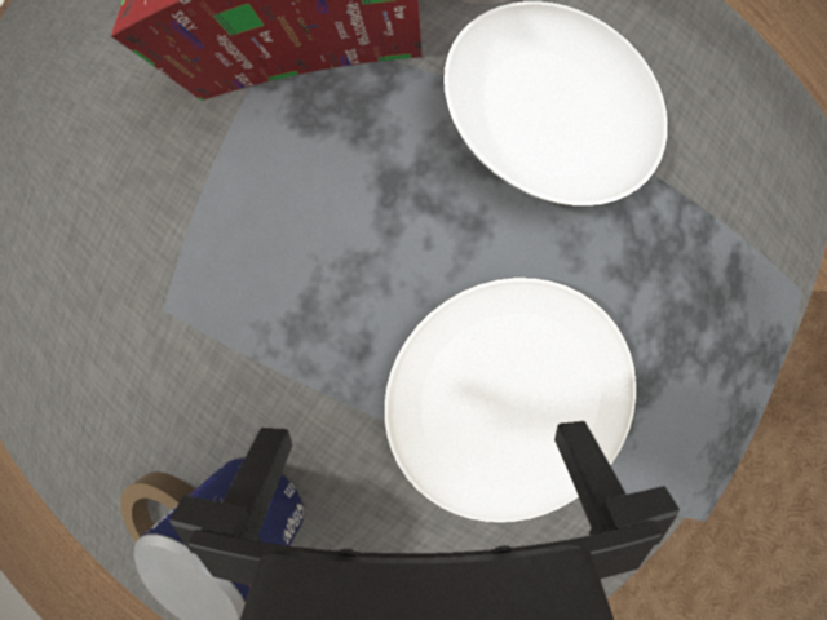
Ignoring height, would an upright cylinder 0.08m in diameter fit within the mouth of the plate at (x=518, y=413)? yep
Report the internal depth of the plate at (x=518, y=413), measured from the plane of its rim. about 0.01m
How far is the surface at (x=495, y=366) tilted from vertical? about 90°
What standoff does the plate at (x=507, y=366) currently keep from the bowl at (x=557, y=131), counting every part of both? about 0.04m
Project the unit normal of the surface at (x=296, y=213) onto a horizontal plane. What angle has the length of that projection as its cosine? about 90°
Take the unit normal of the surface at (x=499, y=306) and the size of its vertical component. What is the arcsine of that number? about 66°
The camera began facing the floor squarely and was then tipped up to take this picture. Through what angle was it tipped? about 5°
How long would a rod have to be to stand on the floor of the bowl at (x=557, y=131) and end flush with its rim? about 0.03m
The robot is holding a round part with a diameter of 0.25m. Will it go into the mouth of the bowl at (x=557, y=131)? nope
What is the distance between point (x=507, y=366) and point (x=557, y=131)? about 0.15m
